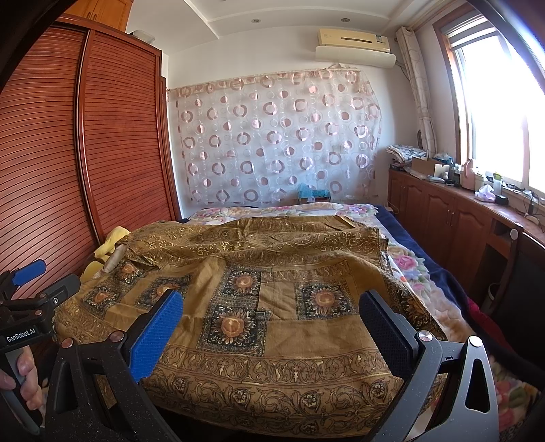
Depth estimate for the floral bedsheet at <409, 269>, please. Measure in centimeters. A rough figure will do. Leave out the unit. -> 75
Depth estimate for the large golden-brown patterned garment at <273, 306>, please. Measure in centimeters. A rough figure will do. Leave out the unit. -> 30
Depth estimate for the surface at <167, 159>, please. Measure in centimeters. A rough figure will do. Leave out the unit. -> 135
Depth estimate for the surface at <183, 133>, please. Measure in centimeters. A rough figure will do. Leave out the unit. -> 207
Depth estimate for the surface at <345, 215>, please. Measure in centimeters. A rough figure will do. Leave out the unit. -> 138
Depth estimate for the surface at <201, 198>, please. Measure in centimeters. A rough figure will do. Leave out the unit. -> 236
